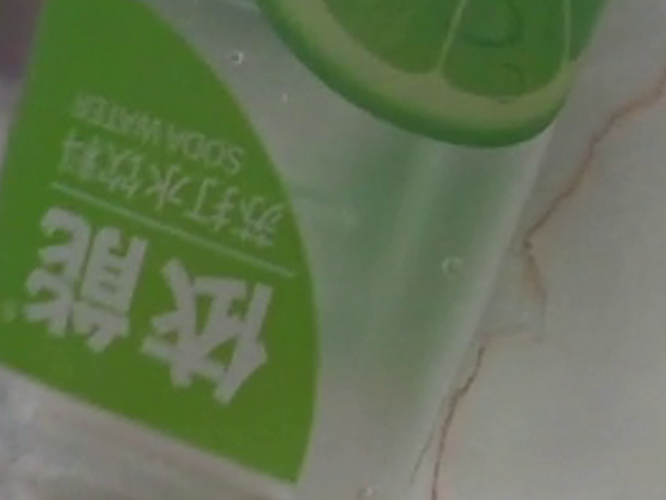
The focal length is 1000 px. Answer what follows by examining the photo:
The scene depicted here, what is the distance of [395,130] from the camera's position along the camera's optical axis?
3.75 inches

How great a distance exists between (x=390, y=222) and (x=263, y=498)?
3.1 cm

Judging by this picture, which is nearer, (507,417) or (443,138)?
(443,138)

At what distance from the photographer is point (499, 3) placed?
0.09 metres

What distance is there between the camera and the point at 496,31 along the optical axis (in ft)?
0.31

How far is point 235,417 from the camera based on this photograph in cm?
9.9

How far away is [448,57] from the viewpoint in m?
0.09

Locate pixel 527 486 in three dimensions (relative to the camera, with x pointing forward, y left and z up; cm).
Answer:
(14.8, -2.9, -3.5)

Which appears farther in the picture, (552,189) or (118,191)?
(552,189)

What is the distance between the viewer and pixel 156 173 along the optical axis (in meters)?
0.10

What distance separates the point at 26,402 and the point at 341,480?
3.4 centimetres

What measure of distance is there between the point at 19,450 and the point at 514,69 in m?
0.06

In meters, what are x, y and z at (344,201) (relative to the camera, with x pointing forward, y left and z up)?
(0.096, -0.001, 0.004)

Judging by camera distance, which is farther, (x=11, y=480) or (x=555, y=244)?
(x=555, y=244)

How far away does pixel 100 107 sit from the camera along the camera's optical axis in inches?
3.88

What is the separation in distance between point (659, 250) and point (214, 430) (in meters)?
0.07

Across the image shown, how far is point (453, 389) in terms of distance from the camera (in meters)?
0.15

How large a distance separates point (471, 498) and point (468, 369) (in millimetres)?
20

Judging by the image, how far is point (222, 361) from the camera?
98 millimetres

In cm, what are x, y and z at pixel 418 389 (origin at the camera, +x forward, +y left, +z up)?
(10.3, -0.9, -1.4)
